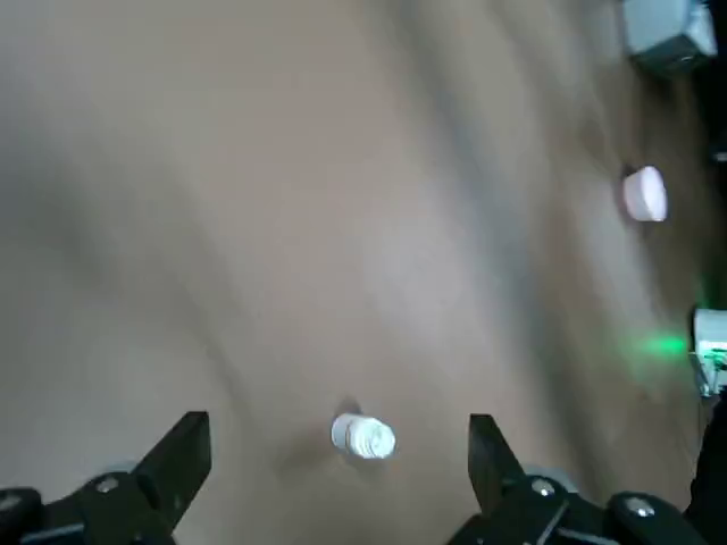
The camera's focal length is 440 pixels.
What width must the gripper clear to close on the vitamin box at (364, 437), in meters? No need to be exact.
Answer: My estimate is 0.03 m.
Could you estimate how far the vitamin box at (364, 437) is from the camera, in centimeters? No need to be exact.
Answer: 37 cm from the camera.
